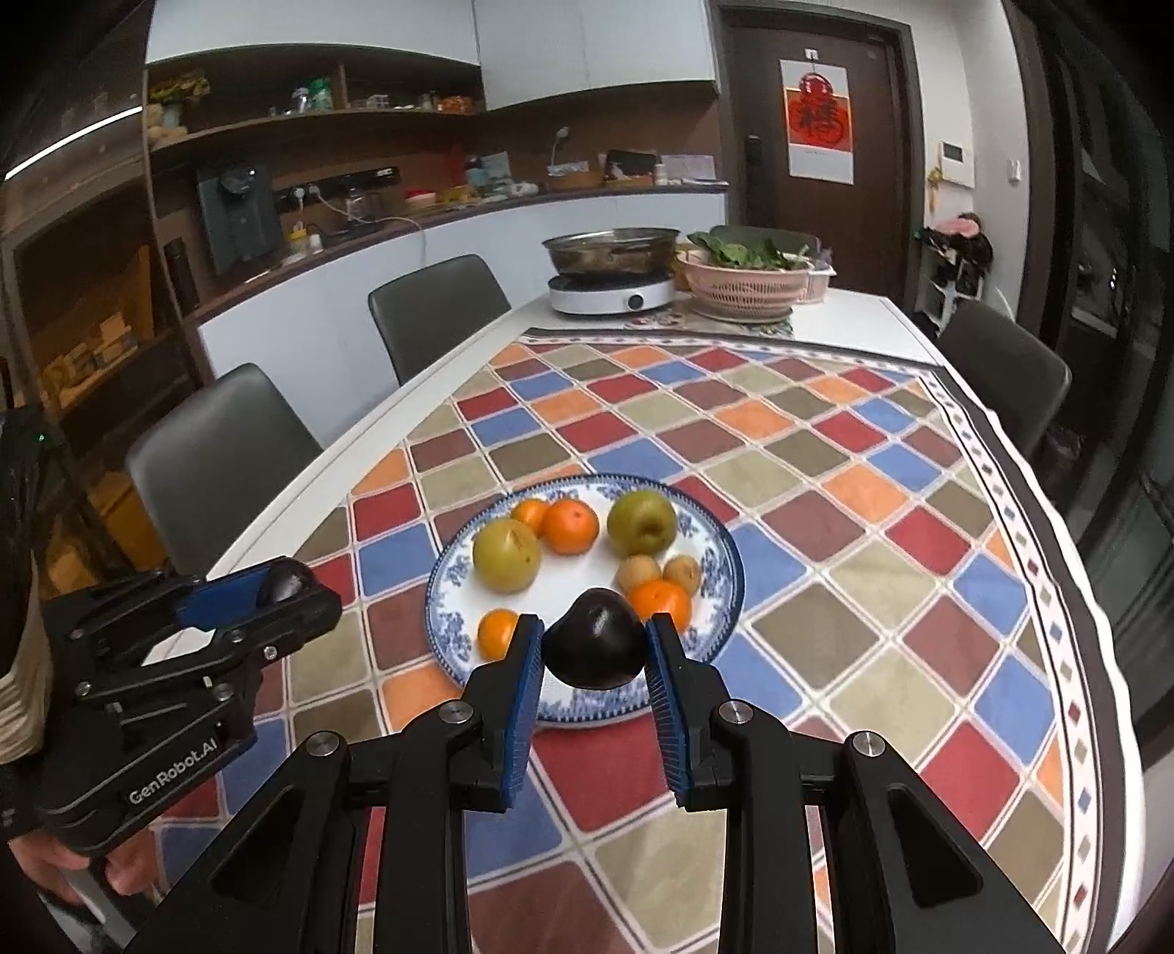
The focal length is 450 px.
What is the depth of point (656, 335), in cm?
69.0
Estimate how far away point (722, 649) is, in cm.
24.5
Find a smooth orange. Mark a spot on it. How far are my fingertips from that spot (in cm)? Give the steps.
Where the fingertips would meet: pixel (597, 630), depth ≈ 12.9 cm
Smooth orange: pixel (569, 525), depth ≈ 31.9 cm
Ahead = object depth - fingertip depth = 31.9 - 12.9 = 19.0 cm
Right of the fingertips ≈ -1.9 cm
Down from the fingertips ≈ -2.3 cm
Total distance = sqrt(ahead^2 + right^2 + down^2) = sqrt(19.0^2 + (-1.9)^2 + (-2.3)^2) = 19.2 cm
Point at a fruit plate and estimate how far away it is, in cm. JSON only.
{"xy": [458, 597], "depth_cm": 30.4}
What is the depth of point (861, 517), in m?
0.331
